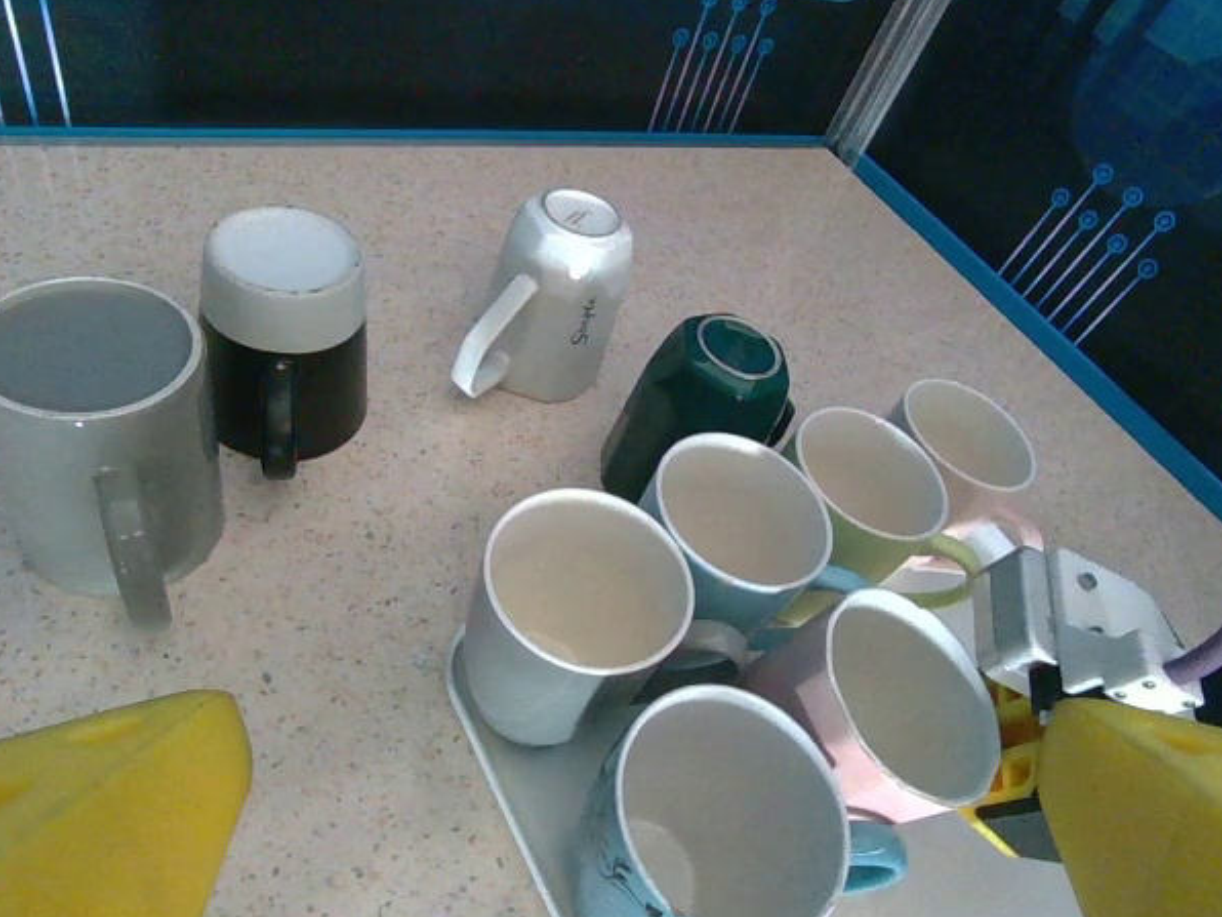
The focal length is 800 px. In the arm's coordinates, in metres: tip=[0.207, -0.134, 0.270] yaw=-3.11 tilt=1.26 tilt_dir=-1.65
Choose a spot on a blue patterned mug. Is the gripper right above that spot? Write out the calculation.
Blue patterned mug: pixel (716, 827)
Spot straight below the gripper: below the image
Offset right in the image ~ 0.103 m
Offset up in the image ~ 0.070 m
Image right, in the arm's axes = (cos(yaw), sin(yaw)) = (cos(-3.11), sin(-3.11)) = (-1.000, -0.032)
Image up, in the arm's axes = (-sin(yaw), cos(yaw)) = (0.032, -1.000)
Move = offset right * image right + offset up * image up = 0.103 * (-1.000, -0.032) + 0.070 * (0.032, -1.000) = (-0.101, -0.073) m
Goal = tip + move = (0.207, -0.134) + (-0.101, -0.073) = (0.106, -0.207) m
Distance to move = sqrt((-0.101)**2 + (-0.073)**2) = 0.125 m
Lined up (within 0.02 m)? 0.125 >= 0.02, so no
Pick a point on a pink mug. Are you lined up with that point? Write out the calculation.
Pink mug: pixel (907, 710)
Spot straight below the gripper: below the image
Offset right in the image ~ 0.173 m
Offset up in the image ~ 0.111 m
Image right, in the arm's axes = (cos(yaw), sin(yaw)) = (cos(-3.11), sin(-3.11)) = (-1.000, -0.032)
Image up, in the arm's axes = (-sin(yaw), cos(yaw)) = (0.032, -1.000)
Move = offset right * image right + offset up * image up = 0.173 * (-1.000, -0.032) + 0.111 * (0.032, -1.000) = (-0.169, -0.117) m
Goal = tip + move = (0.207, -0.134) + (-0.169, -0.117) = (0.038, -0.251) m
Distance to move = sqrt((-0.169)**2 + (-0.117)**2) = 0.206 m
Lined up (within 0.02 m)? 0.206 >= 0.02, so no
